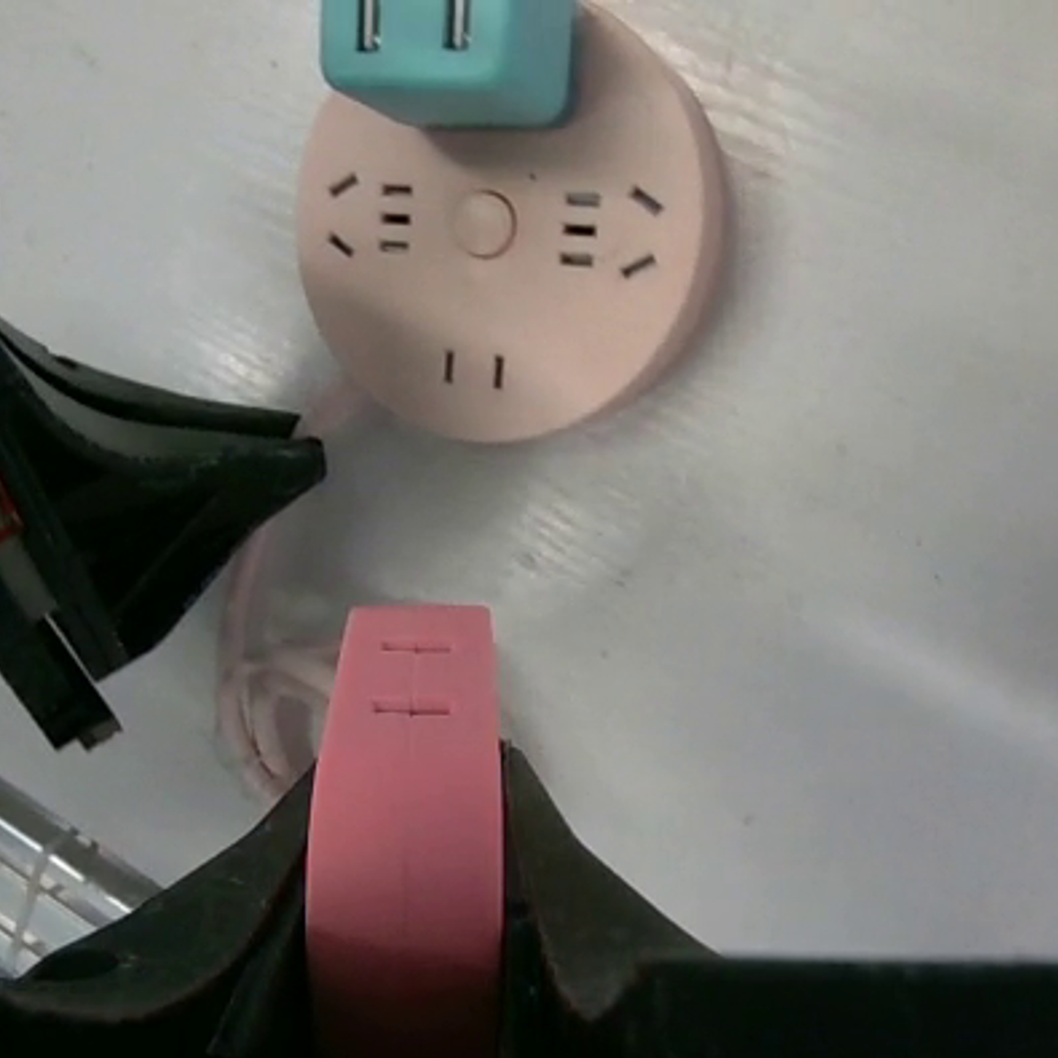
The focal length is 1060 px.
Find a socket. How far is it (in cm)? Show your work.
Position in the image: (504, 279)
Edges: (312, 309), (724, 166)
Size in pixels = √((724 - 312)² + (309 - 166)²) = 436 px
True size ≈ 10.3 cm
Depth = focal length · true size / size in pixels = 1060 · 10.3 / 436 = 25.0 cm
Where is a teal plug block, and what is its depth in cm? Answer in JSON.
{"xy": [437, 65], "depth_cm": 18.5}
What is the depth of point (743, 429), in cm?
26.1
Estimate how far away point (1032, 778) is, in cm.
25.8
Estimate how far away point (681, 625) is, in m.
0.280
